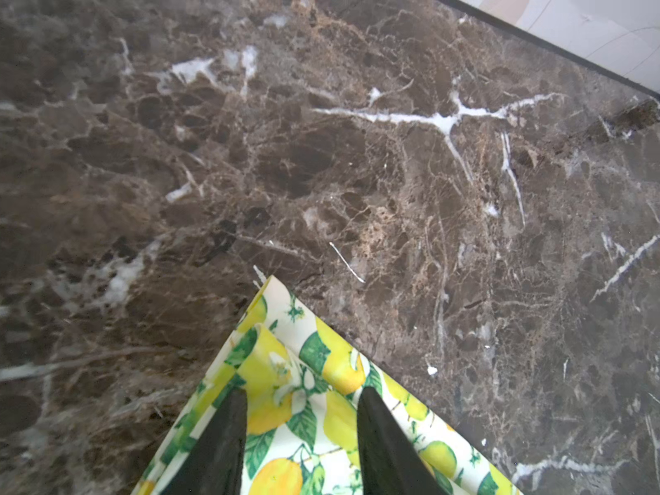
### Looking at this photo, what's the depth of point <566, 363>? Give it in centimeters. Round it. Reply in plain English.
The depth of point <566, 363> is 23 cm.

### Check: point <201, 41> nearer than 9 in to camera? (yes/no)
Yes.

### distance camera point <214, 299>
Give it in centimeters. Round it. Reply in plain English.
In camera coordinates, point <214, 299> has a depth of 11 cm.

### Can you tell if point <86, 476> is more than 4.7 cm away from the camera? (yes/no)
Yes.

